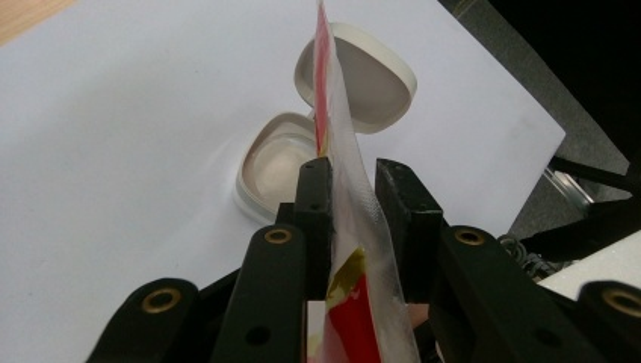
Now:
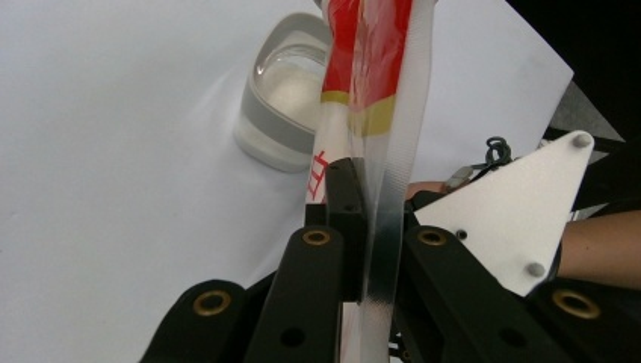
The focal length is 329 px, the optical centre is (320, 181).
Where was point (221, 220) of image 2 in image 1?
[217, 272]
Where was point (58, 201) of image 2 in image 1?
[79, 253]
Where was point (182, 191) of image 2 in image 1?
[184, 245]
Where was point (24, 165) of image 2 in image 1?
[54, 221]
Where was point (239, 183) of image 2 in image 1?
[235, 239]
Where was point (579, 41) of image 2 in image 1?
[595, 78]
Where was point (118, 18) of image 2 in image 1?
[140, 91]
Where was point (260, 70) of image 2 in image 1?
[252, 158]
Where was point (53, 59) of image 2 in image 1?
[84, 128]
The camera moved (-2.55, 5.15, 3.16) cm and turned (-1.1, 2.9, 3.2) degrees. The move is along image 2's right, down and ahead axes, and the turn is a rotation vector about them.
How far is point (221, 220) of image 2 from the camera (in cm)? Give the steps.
In image 1: (217, 272)
Lens distortion: small
Without the rotation = (217, 272) rotated by (1.1, -2.9, -3.2) degrees = (204, 273)
Parallax in y = 273 − 220 = 53 px
Pixels from centre = 273 − 181 = 92 px
Depth = (focal length × move down − pixels from centre × move ahead) ÷ parallax = (329 × 5.15 − 92 × 3.16) ÷ 53 = (1694.35 − 290.72) ÷ 53 = 1403.63 ÷ 53 = 26.5 cm
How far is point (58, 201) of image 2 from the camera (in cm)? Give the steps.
In image 1: (79, 253)
Lens distortion: small
Without the rotation = (79, 253) rotated by (1.1, -2.9, -3.2) degrees = (58, 263)
Parallax in y = 263 − 201 = 62 px
Pixels from centre = 263 − 181 = 82 px
Depth = (focal length × move down − pixels from centre × move ahead) ÷ parallax = (329 × 5.15 − 82 × 3.16) ÷ 62 = (1694.35 − 259.12) ÷ 62 = 1435.23 ÷ 62 = 23.1 cm
